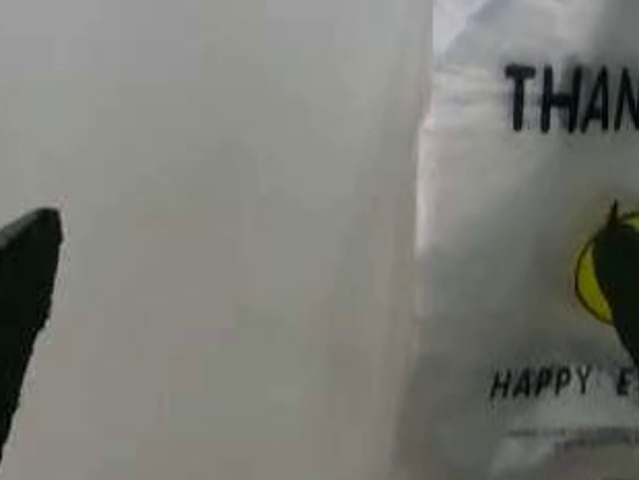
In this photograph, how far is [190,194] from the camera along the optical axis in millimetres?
431

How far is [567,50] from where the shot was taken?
0.41 m

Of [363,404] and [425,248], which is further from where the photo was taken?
[363,404]

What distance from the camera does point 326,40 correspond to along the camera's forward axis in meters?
0.42

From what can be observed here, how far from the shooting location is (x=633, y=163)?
17.17 inches

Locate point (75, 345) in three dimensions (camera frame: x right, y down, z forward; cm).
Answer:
(-16.8, 5.4, 44.7)

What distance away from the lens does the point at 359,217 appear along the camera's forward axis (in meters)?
0.45

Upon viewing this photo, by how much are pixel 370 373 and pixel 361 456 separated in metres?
0.05

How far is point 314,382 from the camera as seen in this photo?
18.73 inches

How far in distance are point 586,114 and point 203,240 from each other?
245mm

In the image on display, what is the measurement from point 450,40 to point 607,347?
186mm

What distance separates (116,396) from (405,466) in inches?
7.88

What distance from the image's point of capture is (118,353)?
452mm

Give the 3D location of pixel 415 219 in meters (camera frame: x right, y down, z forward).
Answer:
(0.063, -0.010, 0.454)

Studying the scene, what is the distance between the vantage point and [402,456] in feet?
1.41

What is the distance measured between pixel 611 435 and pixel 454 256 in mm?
144

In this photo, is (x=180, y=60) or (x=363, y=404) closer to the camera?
(x=180, y=60)

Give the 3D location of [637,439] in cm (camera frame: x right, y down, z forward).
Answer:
(20.6, 9.7, 45.2)

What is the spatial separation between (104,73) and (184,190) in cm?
7.5

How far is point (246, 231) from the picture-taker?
44.2 centimetres
